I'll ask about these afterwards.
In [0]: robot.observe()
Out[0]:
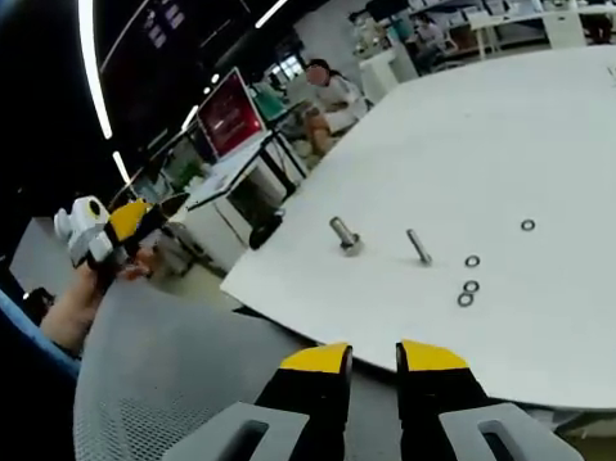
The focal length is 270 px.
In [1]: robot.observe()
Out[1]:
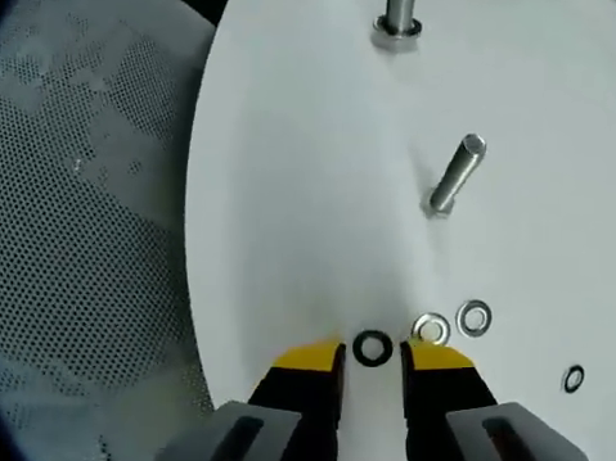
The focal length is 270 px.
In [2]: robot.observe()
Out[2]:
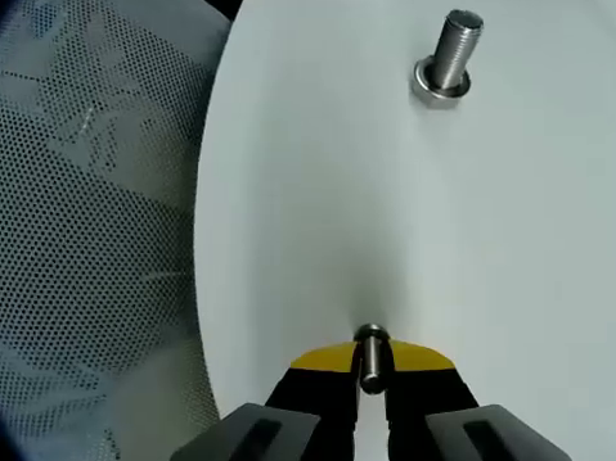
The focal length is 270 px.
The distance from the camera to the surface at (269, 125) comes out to 6.7 inches.
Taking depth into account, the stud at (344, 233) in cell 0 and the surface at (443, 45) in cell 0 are 179.8 inches apart.
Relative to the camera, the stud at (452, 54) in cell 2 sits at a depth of 4.1 inches.
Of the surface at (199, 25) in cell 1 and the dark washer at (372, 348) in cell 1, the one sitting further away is the surface at (199, 25) in cell 1.
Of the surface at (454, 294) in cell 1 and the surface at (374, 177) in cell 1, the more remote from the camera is the surface at (374, 177) in cell 1.
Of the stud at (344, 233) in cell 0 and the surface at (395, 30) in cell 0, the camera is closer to the stud at (344, 233) in cell 0.
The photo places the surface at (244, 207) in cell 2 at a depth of 6.5 inches.
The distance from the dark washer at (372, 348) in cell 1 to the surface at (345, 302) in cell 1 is 1.1 inches.
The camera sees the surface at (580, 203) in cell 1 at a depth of 4.4 inches.
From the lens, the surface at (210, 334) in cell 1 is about 5.6 inches away.
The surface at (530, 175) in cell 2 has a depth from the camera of 5.2 inches.
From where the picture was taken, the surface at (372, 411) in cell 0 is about 9.1 inches away.
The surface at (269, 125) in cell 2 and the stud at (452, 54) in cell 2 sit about 4.7 inches from each other.
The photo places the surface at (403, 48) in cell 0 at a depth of 128.5 inches.
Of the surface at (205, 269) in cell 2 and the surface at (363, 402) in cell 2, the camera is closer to the surface at (363, 402) in cell 2.
